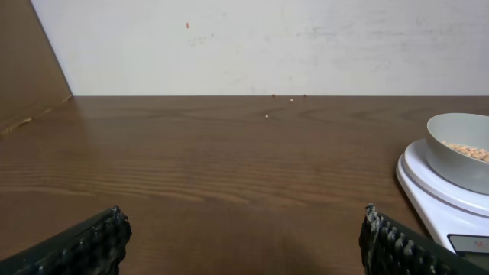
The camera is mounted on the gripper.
Is the bowl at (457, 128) positioned to the left or right of the gripper in this frame?
A. right B. left
A
Along the approach axis only, how far from the fingertips to the bowl?
A. 47.4 cm B. 32.8 cm C. 22.8 cm
C
Identify whether the scale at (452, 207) is left or right of the gripper in the image.
A. right B. left
A
Report the distance the scale lies ahead of the fingertips along the gripper's heading.
A. 4.0 cm B. 7.5 cm C. 13.9 cm
C
